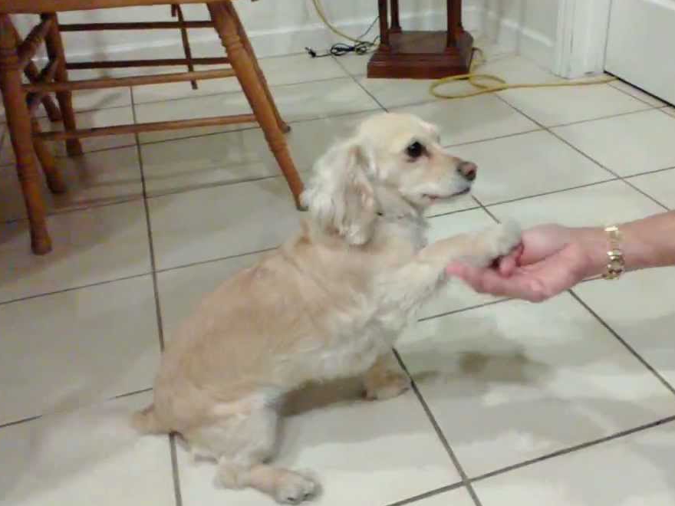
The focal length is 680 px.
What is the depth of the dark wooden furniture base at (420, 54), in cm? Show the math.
Edge pixels: (372, 54), (473, 54)
True size ≈ 38.1 cm
Size in the image = 473 − 372 = 101 px
Depth = focal length × true size ÷ size in the image = 680 × 38.1 ÷ 101 = 256.5 cm
